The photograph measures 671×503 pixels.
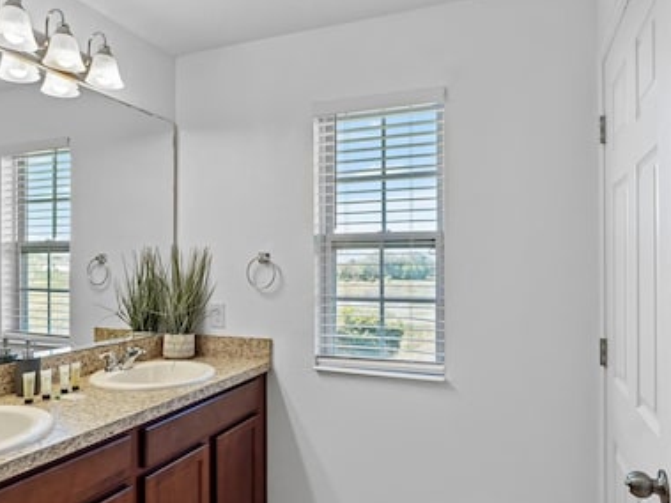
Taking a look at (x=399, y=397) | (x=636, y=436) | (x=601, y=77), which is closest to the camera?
(x=636, y=436)

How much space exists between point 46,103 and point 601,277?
2.25 m

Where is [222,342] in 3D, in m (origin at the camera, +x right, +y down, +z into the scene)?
(-0.57, 0.46, 2.48)

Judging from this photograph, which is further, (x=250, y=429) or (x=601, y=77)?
(x=250, y=429)

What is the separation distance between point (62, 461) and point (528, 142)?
1.93m

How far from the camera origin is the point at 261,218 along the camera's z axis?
7.98 ft

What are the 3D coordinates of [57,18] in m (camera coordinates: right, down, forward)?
(-1.11, -0.92, 2.03)

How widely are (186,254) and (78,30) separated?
1080mm

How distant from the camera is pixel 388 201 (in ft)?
7.37

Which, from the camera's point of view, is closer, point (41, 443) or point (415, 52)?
point (41, 443)

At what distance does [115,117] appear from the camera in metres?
2.35

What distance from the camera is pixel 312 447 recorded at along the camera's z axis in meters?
2.29

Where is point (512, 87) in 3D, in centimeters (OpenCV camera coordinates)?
(70, -65, 204)

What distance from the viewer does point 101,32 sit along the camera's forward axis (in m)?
2.26

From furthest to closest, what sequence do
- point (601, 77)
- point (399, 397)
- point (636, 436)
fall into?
point (399, 397), point (601, 77), point (636, 436)

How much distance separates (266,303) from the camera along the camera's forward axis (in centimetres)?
241

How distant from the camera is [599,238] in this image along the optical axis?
6.05ft

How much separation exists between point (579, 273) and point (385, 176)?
887mm

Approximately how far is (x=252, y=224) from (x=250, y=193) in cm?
15

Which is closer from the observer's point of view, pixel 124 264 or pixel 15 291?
pixel 15 291

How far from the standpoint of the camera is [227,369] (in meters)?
2.21

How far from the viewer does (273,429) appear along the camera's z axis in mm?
2374

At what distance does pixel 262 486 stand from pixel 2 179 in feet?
5.65
